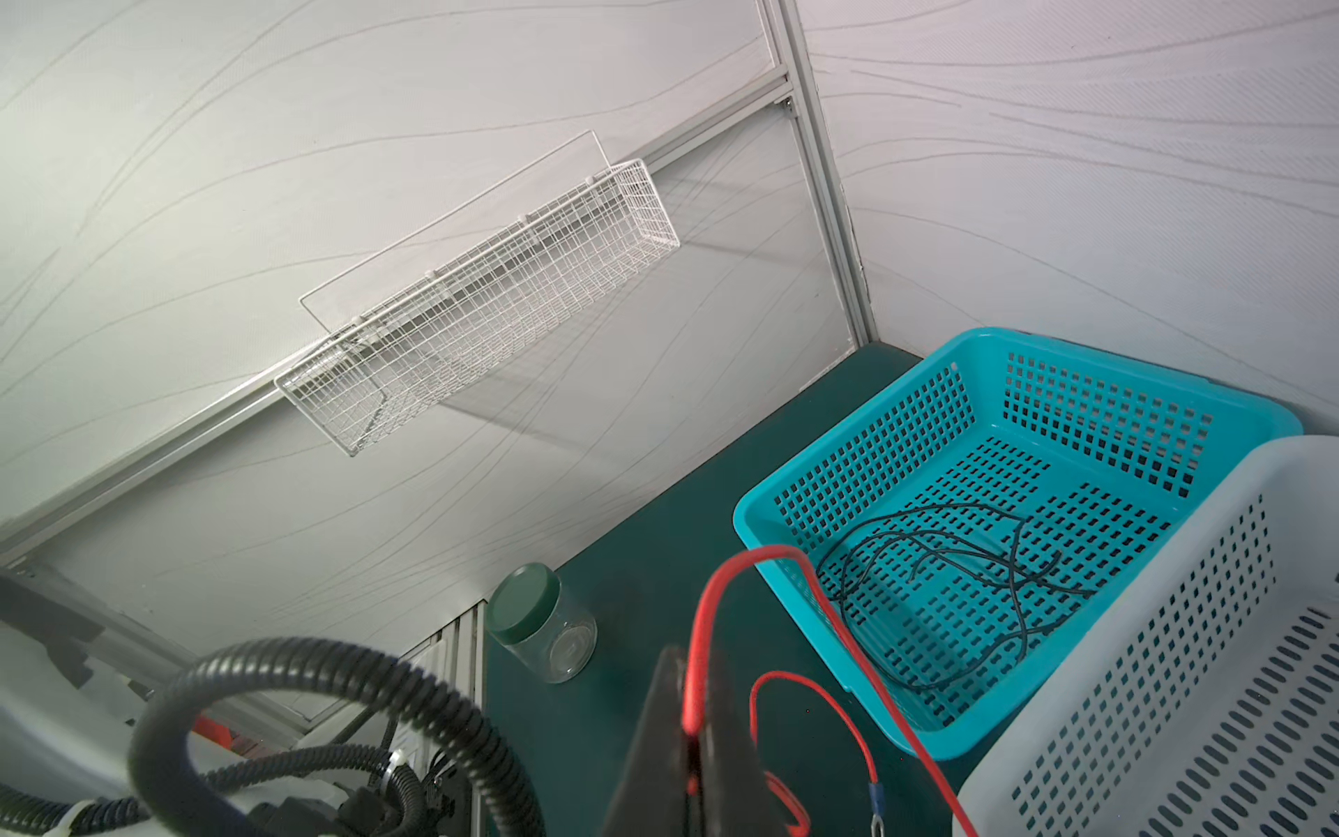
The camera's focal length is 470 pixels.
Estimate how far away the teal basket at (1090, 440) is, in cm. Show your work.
True size ≈ 26.7 cm
Edge pixels: (918, 364), (1119, 593)
Size in the image = √((1119 − 918)² + (593 − 364)²) = 305 px
Depth = focal length × true size ÷ size in the image = 470 × 26.7 ÷ 305 = 41.1 cm
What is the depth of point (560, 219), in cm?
55.5
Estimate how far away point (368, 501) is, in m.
0.604
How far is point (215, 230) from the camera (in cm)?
46.4
